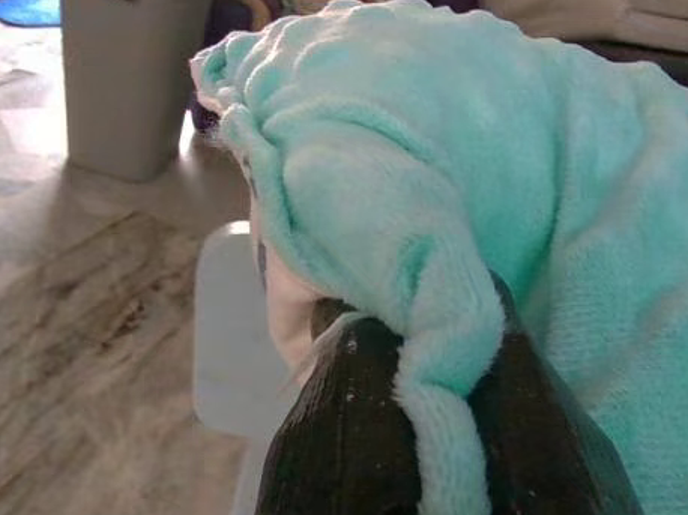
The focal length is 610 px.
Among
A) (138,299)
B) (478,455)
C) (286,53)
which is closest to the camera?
(478,455)

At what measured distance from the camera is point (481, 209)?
0.109 metres

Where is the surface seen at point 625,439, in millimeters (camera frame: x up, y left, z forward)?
(-26, -40, 85)

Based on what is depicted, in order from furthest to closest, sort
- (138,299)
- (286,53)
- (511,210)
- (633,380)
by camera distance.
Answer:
(138,299)
(286,53)
(511,210)
(633,380)

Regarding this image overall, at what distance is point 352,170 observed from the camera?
3.47 inches

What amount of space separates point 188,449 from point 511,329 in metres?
1.052

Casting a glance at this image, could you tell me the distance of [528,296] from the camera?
10.9cm

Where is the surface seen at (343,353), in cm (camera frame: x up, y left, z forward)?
(-1.1, 0.0, 6.8)

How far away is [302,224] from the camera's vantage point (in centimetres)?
9.2

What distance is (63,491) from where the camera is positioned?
3.049ft

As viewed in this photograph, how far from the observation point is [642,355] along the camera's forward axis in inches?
3.66

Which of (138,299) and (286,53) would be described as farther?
(138,299)

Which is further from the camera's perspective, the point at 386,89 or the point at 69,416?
the point at 69,416

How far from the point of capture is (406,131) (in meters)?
0.100

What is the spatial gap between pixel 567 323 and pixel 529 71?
62 mm

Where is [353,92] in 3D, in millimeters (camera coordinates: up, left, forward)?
(30, -2, 111)

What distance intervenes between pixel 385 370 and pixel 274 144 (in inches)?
2.30

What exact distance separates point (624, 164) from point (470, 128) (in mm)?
37

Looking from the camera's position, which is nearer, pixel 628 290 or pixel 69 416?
pixel 628 290

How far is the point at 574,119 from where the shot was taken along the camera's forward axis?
0.126m

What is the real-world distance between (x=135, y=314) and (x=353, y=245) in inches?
48.81

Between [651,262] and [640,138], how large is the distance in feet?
0.125

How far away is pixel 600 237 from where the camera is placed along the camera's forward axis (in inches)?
4.24
